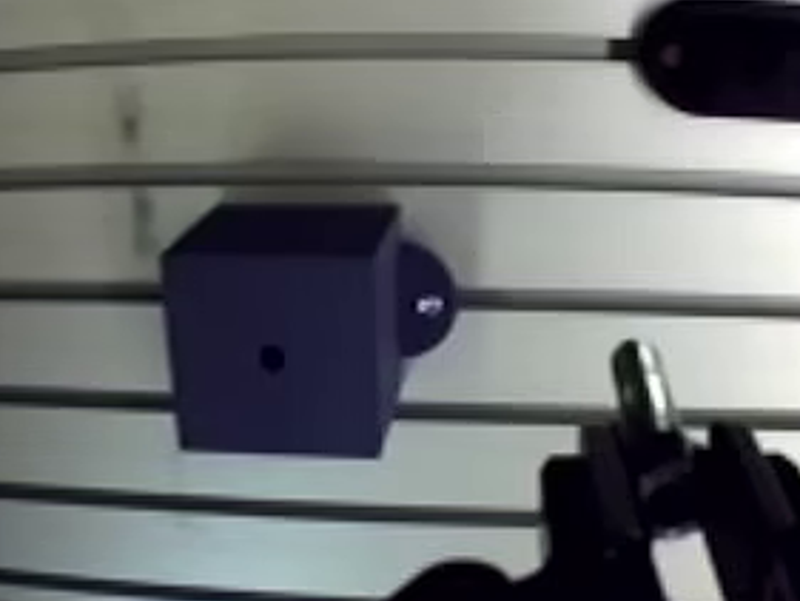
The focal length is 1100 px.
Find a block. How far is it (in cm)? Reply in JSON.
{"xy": [277, 331], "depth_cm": 36.9}
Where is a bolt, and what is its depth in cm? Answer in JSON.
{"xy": [641, 391], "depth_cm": 18.9}
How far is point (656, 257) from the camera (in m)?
0.423
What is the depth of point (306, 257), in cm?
35.8
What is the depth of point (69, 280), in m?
0.447
